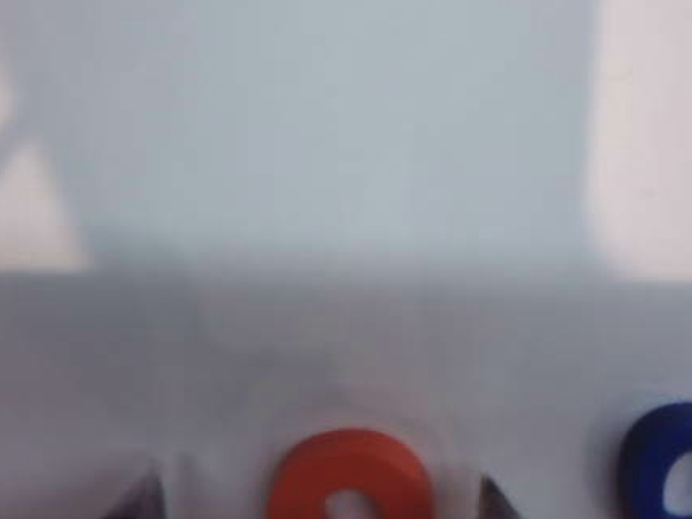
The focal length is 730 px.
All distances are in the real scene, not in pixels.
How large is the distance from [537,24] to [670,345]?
4.8 cm

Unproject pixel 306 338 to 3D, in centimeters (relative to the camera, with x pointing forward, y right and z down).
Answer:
(10.4, -0.5, 1.1)

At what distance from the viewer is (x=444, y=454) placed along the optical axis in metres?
0.107

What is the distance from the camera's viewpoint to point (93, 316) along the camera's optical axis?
105mm

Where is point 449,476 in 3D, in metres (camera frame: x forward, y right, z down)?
(0.108, 0.015, 0.032)

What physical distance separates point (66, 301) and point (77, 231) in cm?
1.0

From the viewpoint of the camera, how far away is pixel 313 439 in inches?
4.22

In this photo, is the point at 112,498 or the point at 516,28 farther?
the point at 112,498

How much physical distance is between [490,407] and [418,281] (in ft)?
0.071

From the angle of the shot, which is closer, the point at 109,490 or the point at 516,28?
the point at 516,28

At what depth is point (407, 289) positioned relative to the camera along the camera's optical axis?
3.98 inches

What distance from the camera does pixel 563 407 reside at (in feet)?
0.342

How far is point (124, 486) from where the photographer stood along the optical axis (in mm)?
112

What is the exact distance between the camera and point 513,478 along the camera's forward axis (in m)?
0.108

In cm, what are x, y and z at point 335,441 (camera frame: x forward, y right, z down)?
(10.6, -0.1, 2.6)

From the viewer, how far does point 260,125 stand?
0.096 metres

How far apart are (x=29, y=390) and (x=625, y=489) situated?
86 millimetres

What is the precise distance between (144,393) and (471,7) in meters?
0.070

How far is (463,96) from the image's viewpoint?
3.67 inches
